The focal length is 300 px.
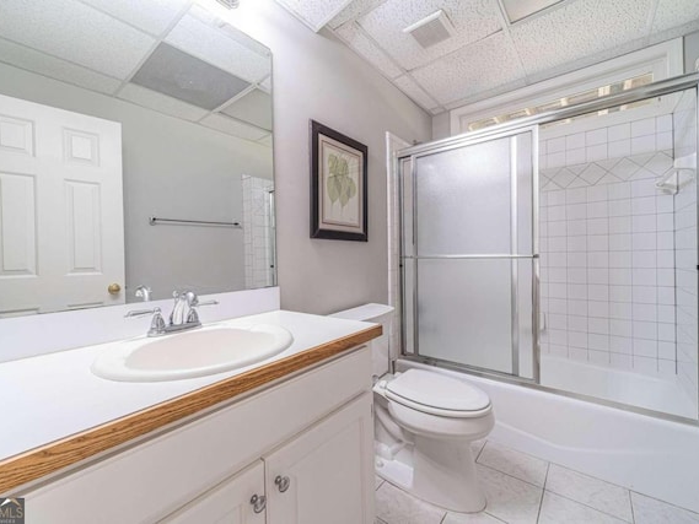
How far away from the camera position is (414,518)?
47.9 inches

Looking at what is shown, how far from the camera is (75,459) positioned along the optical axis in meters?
0.37

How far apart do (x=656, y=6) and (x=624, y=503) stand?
2.24 meters

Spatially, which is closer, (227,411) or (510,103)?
(227,411)

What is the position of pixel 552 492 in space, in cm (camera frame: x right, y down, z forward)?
(88, 101, 135)

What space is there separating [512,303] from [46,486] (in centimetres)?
189

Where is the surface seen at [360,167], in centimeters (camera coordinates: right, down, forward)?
(6, -56, 177)

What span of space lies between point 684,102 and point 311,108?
1.84 m

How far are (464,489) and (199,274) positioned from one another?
1373 millimetres

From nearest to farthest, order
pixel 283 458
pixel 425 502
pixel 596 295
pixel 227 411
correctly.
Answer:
pixel 227 411, pixel 283 458, pixel 425 502, pixel 596 295

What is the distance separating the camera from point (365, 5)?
4.57 feet

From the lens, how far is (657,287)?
1948 mm

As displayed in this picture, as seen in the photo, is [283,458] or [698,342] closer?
[283,458]

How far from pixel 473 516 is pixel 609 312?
67.0 inches

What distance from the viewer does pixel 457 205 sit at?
190 centimetres

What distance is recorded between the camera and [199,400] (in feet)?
1.64

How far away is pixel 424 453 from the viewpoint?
1.33 metres

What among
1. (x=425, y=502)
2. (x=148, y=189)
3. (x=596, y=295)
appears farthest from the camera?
(x=596, y=295)

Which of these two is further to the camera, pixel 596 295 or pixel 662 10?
pixel 596 295

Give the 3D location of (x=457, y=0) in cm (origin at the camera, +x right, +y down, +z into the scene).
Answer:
(49, -120, 139)

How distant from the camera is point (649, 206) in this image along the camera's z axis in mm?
1971

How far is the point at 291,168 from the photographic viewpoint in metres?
1.37

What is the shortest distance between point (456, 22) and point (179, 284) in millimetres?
1775
